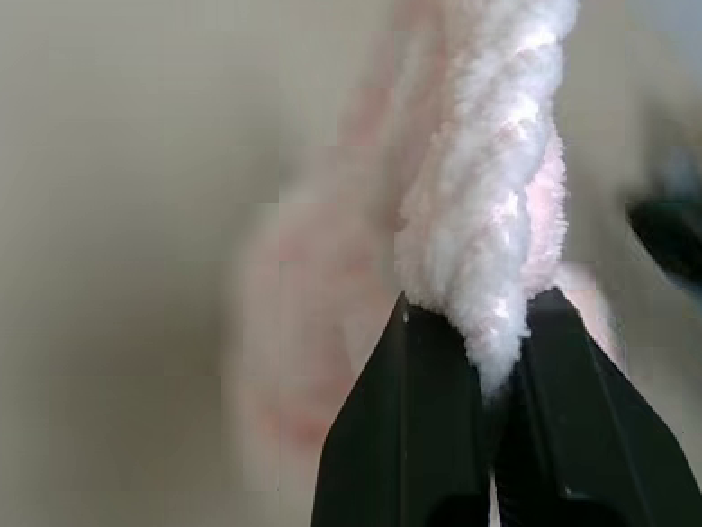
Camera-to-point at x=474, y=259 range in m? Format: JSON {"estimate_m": 0.07}
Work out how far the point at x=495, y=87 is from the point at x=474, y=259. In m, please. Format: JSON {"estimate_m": 0.02}
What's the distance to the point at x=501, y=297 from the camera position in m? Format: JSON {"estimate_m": 0.07}
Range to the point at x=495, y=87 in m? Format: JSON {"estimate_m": 0.08}
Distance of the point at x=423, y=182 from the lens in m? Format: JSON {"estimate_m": 0.08}
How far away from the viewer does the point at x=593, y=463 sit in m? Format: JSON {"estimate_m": 0.06}
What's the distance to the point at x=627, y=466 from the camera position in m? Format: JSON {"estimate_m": 0.06}
